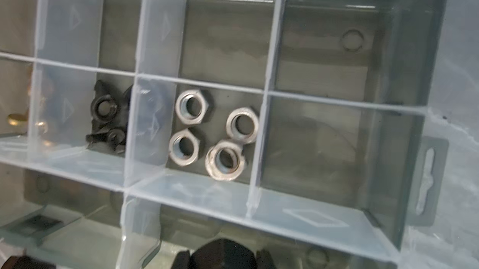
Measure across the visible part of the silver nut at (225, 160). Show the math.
Real size ≈ 2.6 cm
Edge pixels: (225, 139), (225, 180)
Size in the image = 180 − 139 = 41 px
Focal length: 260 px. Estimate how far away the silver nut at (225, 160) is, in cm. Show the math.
Depth = focal length × real size / size in the image = 260 × 2.6 / 41 = 16.5 cm
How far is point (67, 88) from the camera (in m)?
0.188
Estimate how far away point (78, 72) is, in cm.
19.5
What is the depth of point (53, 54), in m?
0.173
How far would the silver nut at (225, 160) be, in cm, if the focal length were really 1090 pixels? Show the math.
Depth = focal length × real size / size in the image = 1090 × 2.6 / 41 = 69.1 cm
